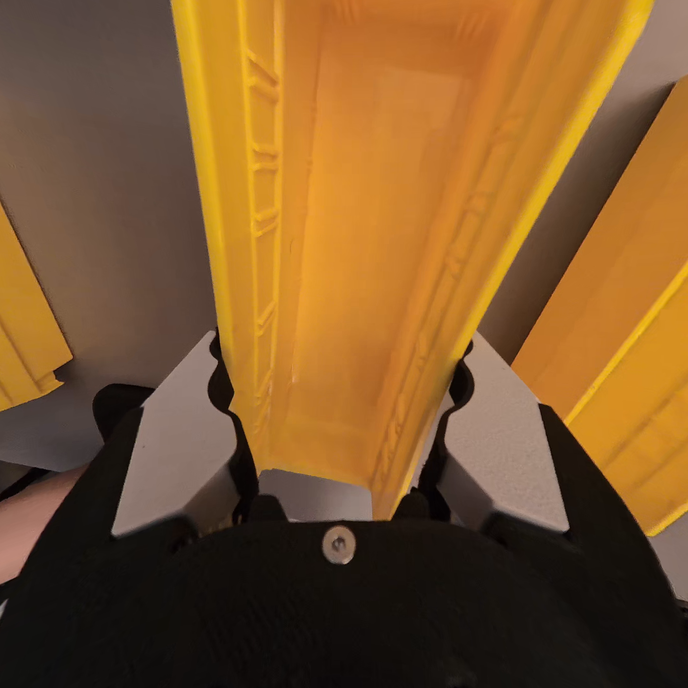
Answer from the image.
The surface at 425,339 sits 0.144m from the camera.
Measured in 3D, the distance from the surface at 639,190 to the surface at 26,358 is 0.535m.
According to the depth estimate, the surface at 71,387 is 0.377m from the camera.
